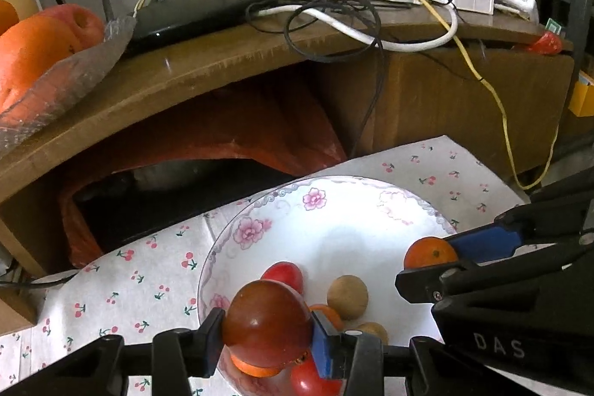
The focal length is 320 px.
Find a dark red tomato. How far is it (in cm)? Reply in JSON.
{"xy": [267, 324], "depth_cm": 12.6}
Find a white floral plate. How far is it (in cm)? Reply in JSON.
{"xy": [350, 214], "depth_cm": 24.5}
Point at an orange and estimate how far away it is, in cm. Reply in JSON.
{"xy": [430, 252], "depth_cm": 15.1}
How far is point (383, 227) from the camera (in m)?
0.23
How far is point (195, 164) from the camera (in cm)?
33.5
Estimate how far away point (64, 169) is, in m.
0.30
